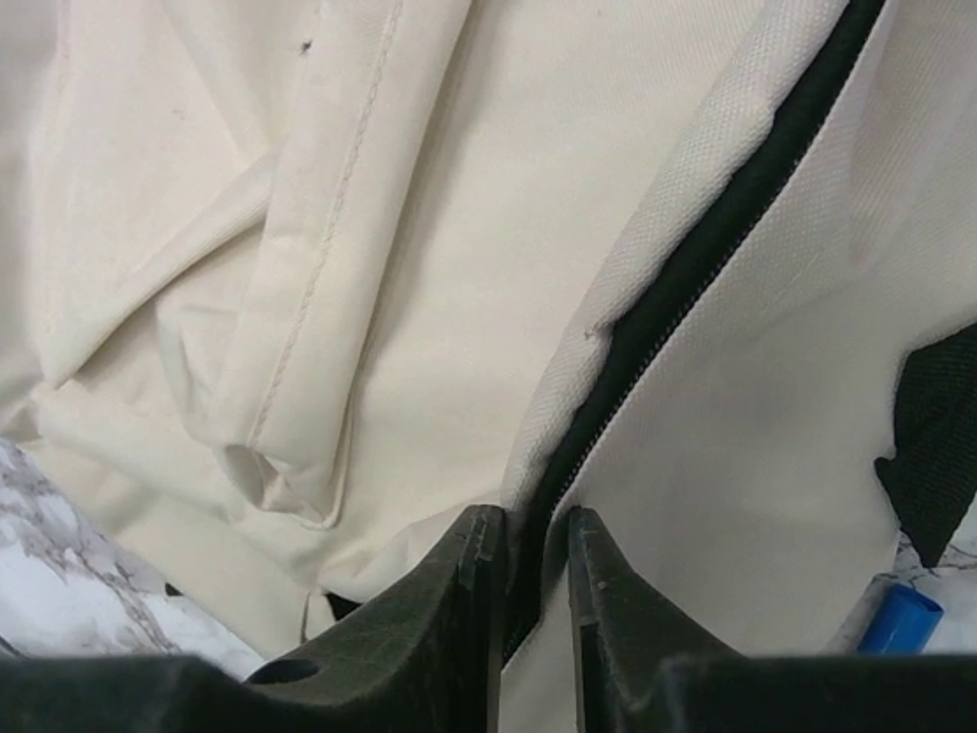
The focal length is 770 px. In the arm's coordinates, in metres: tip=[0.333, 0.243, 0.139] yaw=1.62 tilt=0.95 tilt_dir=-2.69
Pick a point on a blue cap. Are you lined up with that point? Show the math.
Blue cap: pixel (907, 616)
Where the gripper would land if lowered straight down: (536, 523)
Gap right in the picture ≈ 0.056 m
Gap up in the picture ≈ -0.040 m
Picture right, in the arm's axes = (cos(yaw), sin(yaw)) = (cos(1.62), sin(1.62)) = (-0.049, 0.999)
Picture up, in the arm's axes = (-sin(yaw), cos(yaw)) = (-0.999, -0.049)
Move = gap right × picture right + gap up × picture up = 0.056 × (-0.049, 0.999) + (-0.040) × (-0.999, -0.049) = (0.037, 0.058) m
Goal = tip + move = (0.333, 0.243) + (0.037, 0.058) = (0.370, 0.301) m
Length of the move = √(0.037² + 0.058²) = 0.069 m
Lined up (within 0.02 m)? 0.069 ≥ 0.02, so no
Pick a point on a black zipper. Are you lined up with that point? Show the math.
Black zipper: pixel (721, 229)
Where the gripper would land if lowered straight down: (536, 523)
Gap right in the picture ≈ 0.041 m
Gap up in the picture ≈ 0.050 m
Picture right, in the arm's axes = (cos(yaw), sin(yaw)) = (cos(1.62), sin(1.62)) = (-0.049, 0.999)
Picture up, in the arm's axes = (-sin(yaw), cos(yaw)) = (-0.999, -0.049)
Move = gap right × picture right + gap up × picture up = 0.041 × (-0.049, 0.999) + 0.050 × (-0.999, -0.049) = (-0.052, 0.039) m
Goal = tip + move = (0.333, 0.243) + (-0.052, 0.039) = (0.281, 0.282) m
Length of the move = √((-0.052)² + 0.039²) = 0.065 m
Lined up (within 0.02 m)? 0.065 ≥ 0.02, so no
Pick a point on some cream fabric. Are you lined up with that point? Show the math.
Cream fabric: pixel (324, 211)
Where the gripper would land if lowered straight down: (536, 523)
Gap right in the picture ≈ -0.095 m
Gap up in the picture ≈ 0.081 m
Picture right, in the arm's axes = (cos(yaw), sin(yaw)) = (cos(1.62), sin(1.62)) = (-0.049, 0.999)
Picture up, in the arm's axes = (-sin(yaw), cos(yaw)) = (-0.999, -0.049)
Move = gap right × picture right + gap up × picture up = -0.095 × (-0.049, 0.999) + 0.081 × (-0.999, -0.049) = (-0.076, -0.099) m
Goal = tip + move = (0.333, 0.243) + (-0.076, -0.099) = (0.257, 0.144) m
Length of the move = √((-0.076)² + (-0.099)²) = 0.125 m
Lined up (within 0.02 m)? 0.125 ≥ 0.02, so no
